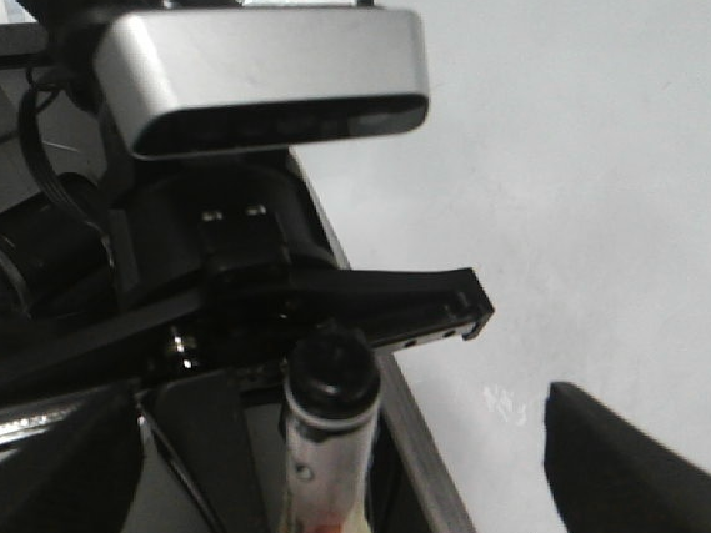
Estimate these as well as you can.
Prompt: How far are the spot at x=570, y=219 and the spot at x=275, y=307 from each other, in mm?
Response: 217 millimetres

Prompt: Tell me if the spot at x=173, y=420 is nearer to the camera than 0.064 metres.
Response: nope

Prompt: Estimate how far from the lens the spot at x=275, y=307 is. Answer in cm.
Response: 17.1 centimetres

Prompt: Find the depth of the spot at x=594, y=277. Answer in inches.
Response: 12.2 inches

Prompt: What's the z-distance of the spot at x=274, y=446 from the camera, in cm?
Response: 17.7 centimetres

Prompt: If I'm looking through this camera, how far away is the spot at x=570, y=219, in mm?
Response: 333 millimetres

